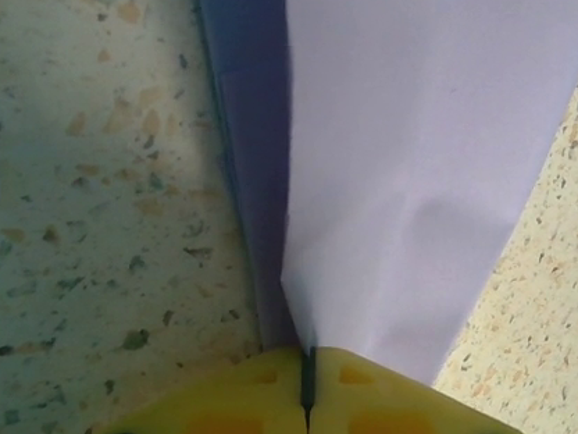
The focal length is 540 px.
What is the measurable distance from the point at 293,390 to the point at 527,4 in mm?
81

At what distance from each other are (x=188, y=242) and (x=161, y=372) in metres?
0.021

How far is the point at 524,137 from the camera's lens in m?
0.112

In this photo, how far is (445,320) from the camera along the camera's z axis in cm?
12.0

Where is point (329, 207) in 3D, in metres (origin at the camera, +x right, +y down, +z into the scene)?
(0.007, -0.002, 0.090)

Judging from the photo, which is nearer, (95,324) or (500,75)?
(95,324)

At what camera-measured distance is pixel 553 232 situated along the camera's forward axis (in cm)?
13.1

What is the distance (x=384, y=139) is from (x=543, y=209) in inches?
2.25

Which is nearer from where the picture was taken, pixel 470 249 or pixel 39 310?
pixel 39 310

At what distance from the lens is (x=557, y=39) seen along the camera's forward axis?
10.6cm

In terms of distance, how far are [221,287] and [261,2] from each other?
0.043 m

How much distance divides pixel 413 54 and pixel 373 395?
5.4 cm

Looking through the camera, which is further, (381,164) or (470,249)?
(470,249)

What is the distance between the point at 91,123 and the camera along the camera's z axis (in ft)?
0.217

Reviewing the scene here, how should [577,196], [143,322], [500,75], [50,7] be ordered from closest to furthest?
[50,7] < [143,322] < [500,75] < [577,196]

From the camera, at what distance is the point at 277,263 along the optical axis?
89 mm

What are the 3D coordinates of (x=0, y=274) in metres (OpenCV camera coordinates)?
(-0.035, 0.007, 0.067)

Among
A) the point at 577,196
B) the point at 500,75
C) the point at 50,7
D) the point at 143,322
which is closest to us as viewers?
the point at 50,7

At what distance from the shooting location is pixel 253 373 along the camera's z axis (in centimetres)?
8.1

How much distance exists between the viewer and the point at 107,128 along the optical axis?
6.7 cm

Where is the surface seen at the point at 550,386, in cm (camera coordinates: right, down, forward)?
(7.7, 5.0, 16.0)

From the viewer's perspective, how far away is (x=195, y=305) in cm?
8.4

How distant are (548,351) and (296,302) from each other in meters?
0.096
